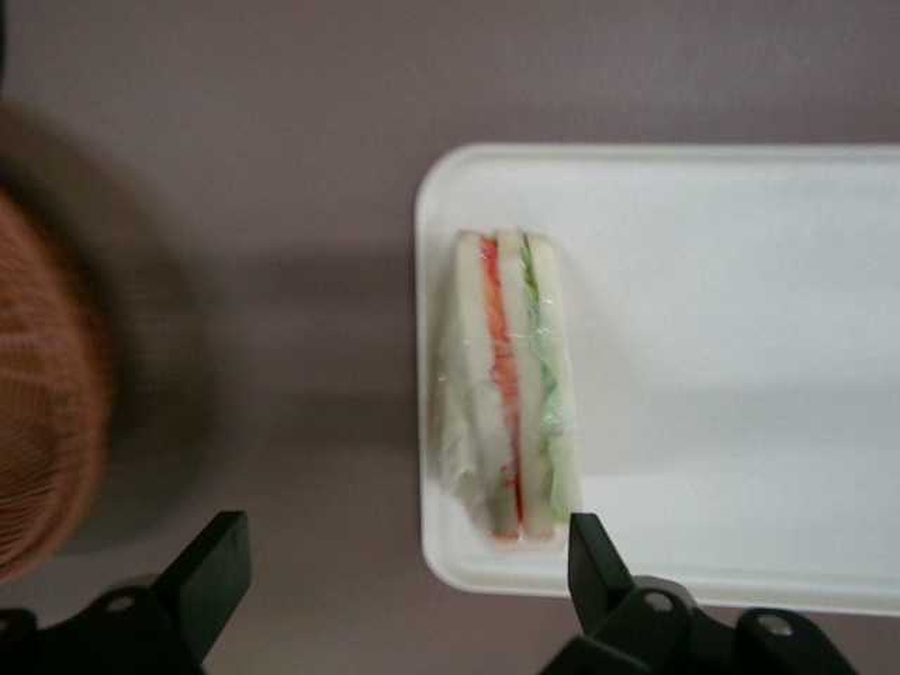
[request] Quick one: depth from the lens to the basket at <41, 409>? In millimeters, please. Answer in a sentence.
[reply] Measured from the camera, the basket at <41, 409> is 323 mm away.
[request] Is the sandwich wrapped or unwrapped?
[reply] Wrapped
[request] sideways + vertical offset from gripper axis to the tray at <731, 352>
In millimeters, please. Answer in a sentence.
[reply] Before approaching the tray at <731, 352>, the arm must first move 164 mm right and 26 mm up.
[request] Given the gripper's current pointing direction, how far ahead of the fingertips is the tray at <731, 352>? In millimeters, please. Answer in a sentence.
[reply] Counting only the direction the gripper points, the tray at <731, 352> is ahead of the jaw tips by 137 mm.
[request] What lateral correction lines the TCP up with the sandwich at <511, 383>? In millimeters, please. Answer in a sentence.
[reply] The side-to-side move that centers the gripper on the sandwich at <511, 383> is 38 mm right.
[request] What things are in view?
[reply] Sandwich, white tray, woven basket, gripper fingers
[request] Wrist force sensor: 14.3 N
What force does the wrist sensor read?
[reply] The wrist force sensor reads 14.3 N.
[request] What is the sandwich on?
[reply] A white tray
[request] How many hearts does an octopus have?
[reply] An octopus has three hearts.
